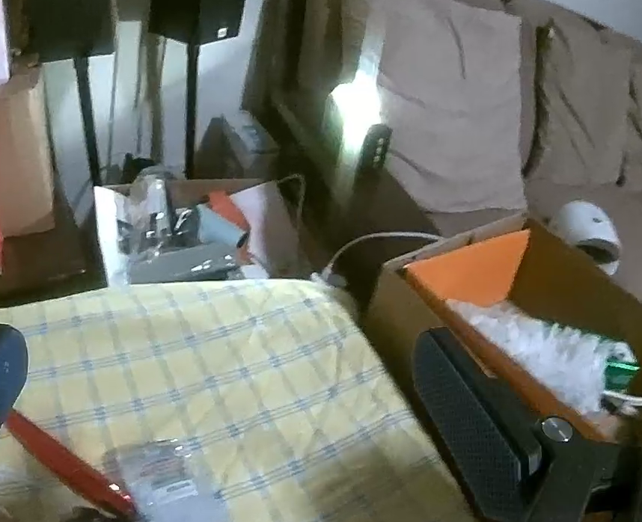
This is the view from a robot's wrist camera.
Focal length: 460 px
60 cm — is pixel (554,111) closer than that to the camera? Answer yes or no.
no
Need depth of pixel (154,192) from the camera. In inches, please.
27.9
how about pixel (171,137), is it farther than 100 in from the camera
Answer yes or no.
no
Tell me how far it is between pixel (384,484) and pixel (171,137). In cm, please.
100.0
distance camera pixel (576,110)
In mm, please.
1192
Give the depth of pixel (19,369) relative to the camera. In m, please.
0.091
